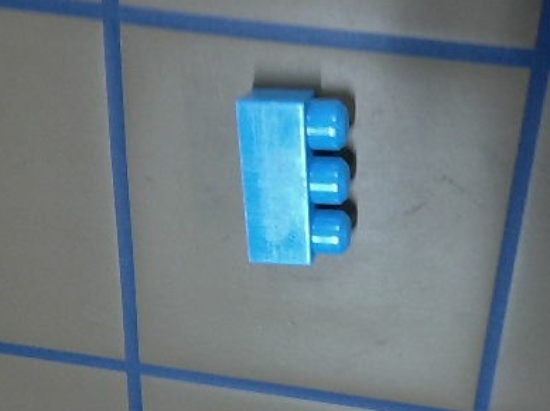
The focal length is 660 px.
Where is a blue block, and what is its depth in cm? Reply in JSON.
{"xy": [286, 126], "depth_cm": 34.4}
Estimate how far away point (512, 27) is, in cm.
34.2
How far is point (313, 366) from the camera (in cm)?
44.0
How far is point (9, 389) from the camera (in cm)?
48.3
